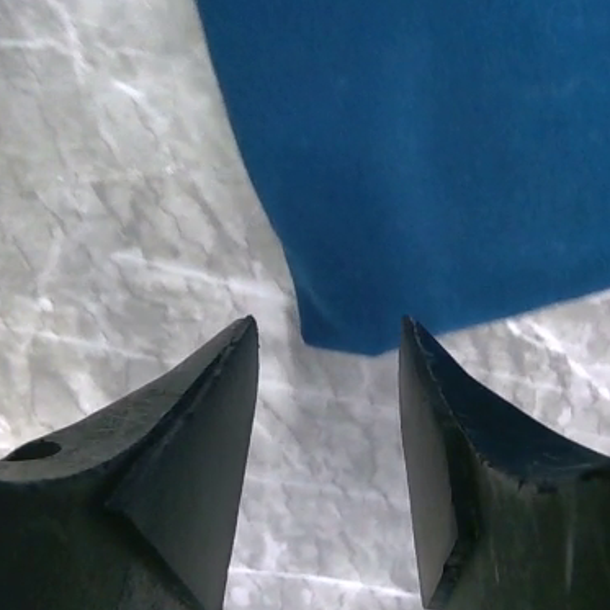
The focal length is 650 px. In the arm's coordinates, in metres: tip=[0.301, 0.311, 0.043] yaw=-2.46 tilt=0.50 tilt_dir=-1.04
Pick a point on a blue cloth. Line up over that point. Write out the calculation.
Blue cloth: at (519, 90)
Going straight down, the gripper lands at: (321, 282)
Gap right in the picture ≈ 0.050 m
Gap up in the picture ≈ 0.051 m
Picture right, in the arm's axes = (cos(yaw), sin(yaw)) = (cos(-2.46), sin(-2.46)) = (-0.777, -0.630)
Picture up, in the arm's axes = (-sin(yaw), cos(yaw)) = (0.630, -0.777)
Move = gap right × picture right + gap up × picture up = 0.050 × (-0.777, -0.630) + 0.051 × (0.630, -0.777) = (-0.007, -0.071) m
Goal = tip + move = (0.301, 0.311) + (-0.007, -0.071) = (0.294, 0.240) m
Length of the move = √((-0.007)² + (-0.071)²) = 0.071 m
Lined up before the move (within 0.02 m)? 0.071 ≥ 0.02, so no
